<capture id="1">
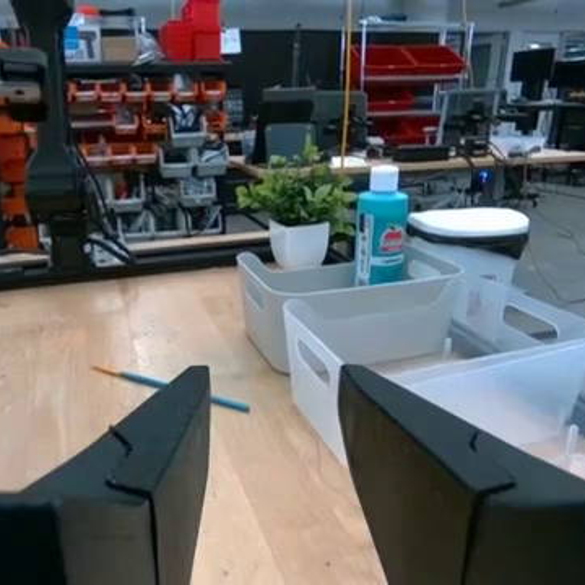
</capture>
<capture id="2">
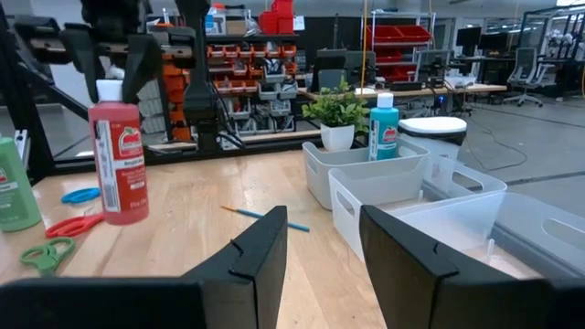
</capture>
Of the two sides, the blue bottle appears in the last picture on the right.
